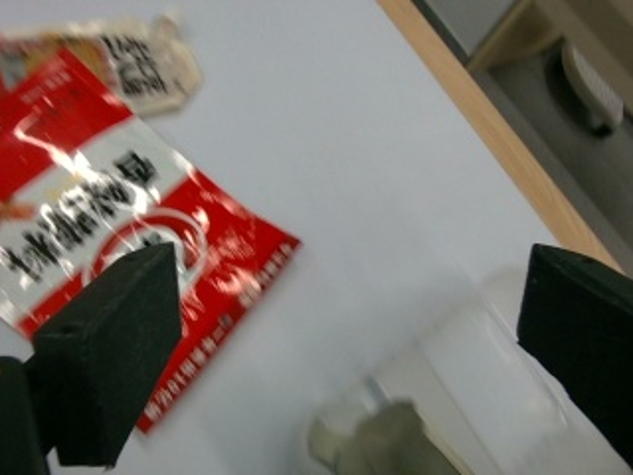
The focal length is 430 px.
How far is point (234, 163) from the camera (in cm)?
34.1
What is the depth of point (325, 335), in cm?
30.6
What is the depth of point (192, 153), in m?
0.333
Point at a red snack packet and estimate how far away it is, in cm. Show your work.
Position in the image: (24, 202)
Edge pixels: (4, 319), (155, 134)
Apparent span = sqrt((155 - 4)^2 + (319 - 134)^2) = 239 px
Physical span: about 15.5 cm
Depth = focal length * physical span / apparent span = 430 * 15.5 / 239 = 27.9 cm
